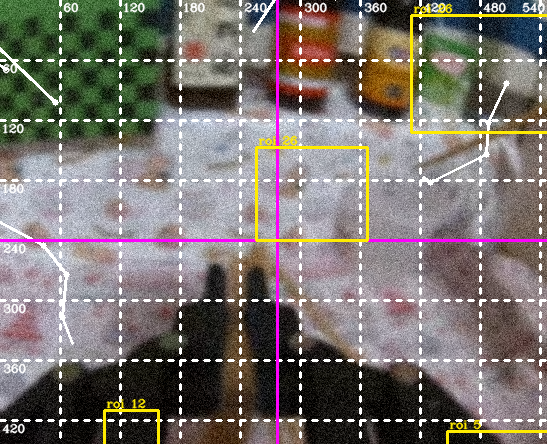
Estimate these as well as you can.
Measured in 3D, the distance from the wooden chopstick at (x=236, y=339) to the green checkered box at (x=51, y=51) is twenty-one centimetres.
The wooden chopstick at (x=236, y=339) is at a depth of ten centimetres.
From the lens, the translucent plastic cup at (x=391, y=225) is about twenty-nine centimetres away.
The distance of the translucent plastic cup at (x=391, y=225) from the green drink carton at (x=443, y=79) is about twenty-one centimetres.
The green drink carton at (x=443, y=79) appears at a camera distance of thirty-five centimetres.
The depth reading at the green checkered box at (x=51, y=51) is seventeen centimetres.
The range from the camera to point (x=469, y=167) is forty-two centimetres.
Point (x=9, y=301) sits twenty-four centimetres from the camera.
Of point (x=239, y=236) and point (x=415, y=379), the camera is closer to point (x=415, y=379).
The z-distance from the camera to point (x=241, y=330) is ten centimetres.
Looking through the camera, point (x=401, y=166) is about thirty-seven centimetres away.
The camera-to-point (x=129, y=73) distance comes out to twenty centimetres.
